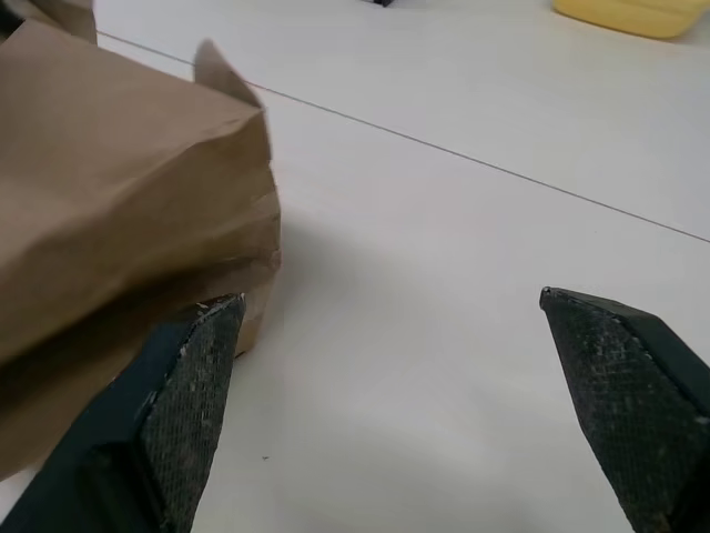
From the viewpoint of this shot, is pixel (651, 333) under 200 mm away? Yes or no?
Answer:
Yes.
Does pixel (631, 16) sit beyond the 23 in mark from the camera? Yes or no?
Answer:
No.
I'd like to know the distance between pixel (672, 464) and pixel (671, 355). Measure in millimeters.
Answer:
16 mm.
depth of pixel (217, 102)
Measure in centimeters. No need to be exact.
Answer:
10 cm.
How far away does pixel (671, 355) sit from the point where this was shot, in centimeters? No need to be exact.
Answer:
7 cm.
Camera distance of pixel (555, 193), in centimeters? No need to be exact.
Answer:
26 cm.
